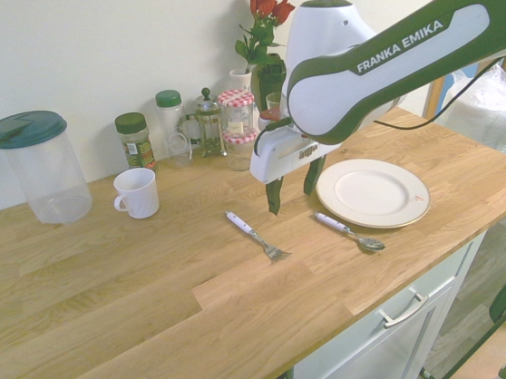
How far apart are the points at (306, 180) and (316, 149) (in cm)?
10.0
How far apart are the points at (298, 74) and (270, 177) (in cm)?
20.0
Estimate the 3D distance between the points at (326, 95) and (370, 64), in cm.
5.3
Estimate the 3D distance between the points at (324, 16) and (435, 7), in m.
0.17
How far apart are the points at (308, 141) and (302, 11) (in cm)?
19.9
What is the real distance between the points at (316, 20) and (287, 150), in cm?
19.1
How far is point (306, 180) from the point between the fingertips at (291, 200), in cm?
4.8
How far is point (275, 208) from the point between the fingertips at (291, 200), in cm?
5.3
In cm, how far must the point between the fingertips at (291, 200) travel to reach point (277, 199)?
6.6
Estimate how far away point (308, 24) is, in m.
0.44
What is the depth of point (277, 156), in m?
0.54
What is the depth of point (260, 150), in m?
0.53
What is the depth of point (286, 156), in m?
0.55
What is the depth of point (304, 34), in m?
0.45
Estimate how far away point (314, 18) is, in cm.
43.8
